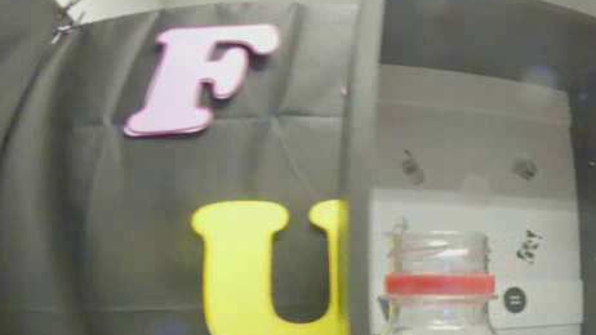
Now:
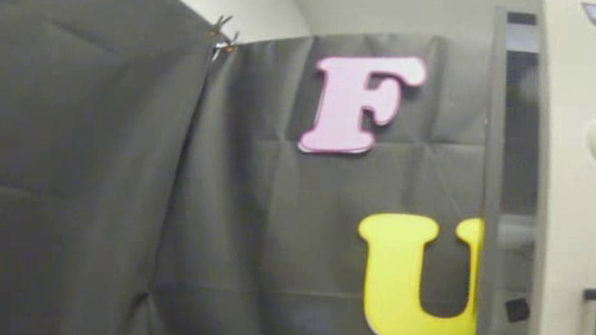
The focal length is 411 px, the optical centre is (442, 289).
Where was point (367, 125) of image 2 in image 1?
[204, 100]
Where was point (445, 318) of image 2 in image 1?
[305, 323]
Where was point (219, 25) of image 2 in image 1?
[68, 6]
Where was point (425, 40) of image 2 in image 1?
[282, 7]
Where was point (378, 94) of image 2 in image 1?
[221, 65]
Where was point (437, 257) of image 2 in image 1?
[289, 249]
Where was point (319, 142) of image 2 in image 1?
[148, 123]
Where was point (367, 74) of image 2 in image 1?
[211, 44]
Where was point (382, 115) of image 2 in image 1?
[223, 88]
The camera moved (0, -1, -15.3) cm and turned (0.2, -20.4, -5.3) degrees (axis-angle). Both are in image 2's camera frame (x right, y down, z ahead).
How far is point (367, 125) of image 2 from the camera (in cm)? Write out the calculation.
Match in image 1: (204, 100)
Lens distortion: too large to triangulate
Estimated depth ≈ 91.3 cm
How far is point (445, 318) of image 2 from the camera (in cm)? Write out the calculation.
Match in image 1: (305, 323)
Lens distortion: too large to triangulate
Estimated depth ≈ 85.0 cm
